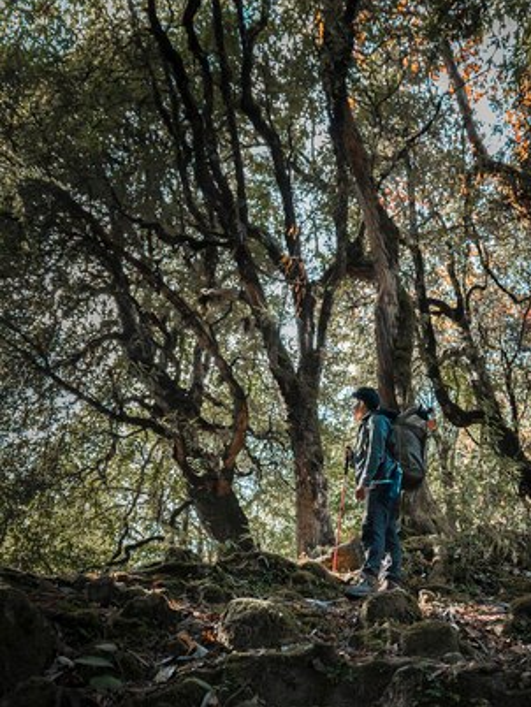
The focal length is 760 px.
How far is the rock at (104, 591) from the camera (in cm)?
613.3
